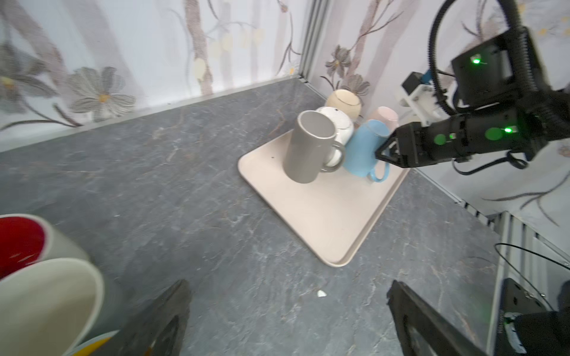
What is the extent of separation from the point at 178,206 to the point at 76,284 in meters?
0.16

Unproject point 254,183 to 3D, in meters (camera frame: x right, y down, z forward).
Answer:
(-0.071, 0.014, 0.385)

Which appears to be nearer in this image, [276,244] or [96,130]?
[276,244]

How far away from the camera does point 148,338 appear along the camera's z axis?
0.07 meters

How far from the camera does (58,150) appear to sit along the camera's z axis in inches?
13.21

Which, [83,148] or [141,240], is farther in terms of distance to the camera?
[83,148]

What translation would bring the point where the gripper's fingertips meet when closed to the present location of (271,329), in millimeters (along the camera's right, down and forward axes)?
(-25, 136, 164)

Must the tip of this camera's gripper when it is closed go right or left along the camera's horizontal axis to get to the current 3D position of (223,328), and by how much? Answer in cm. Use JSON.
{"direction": "left", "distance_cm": 8.4}

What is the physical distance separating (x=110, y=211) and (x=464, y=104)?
0.51 m

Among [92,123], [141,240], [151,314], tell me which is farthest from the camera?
[92,123]

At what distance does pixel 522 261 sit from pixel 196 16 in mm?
861

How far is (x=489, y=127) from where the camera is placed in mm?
239

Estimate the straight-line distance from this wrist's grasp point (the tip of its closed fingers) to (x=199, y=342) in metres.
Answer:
0.22

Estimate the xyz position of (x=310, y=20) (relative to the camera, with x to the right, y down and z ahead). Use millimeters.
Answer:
(62, -475, 651)

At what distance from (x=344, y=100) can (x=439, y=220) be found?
1.094 feet

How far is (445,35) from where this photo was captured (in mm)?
466

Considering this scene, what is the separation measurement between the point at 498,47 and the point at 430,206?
1.119 feet

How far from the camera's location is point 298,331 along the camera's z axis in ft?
0.87

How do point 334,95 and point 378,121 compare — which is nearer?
point 378,121

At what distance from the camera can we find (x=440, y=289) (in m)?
0.35

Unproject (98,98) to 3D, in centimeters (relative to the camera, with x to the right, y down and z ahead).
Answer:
(-38.4, -14.5, 39.5)

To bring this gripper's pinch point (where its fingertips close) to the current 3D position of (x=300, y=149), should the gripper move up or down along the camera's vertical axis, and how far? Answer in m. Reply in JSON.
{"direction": "up", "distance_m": 0.095}

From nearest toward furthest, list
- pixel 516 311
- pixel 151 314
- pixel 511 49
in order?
pixel 151 314
pixel 511 49
pixel 516 311

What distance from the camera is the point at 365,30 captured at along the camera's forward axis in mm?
577

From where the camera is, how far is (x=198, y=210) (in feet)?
1.08

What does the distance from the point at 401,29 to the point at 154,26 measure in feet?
1.89

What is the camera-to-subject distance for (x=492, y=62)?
0.716 ft
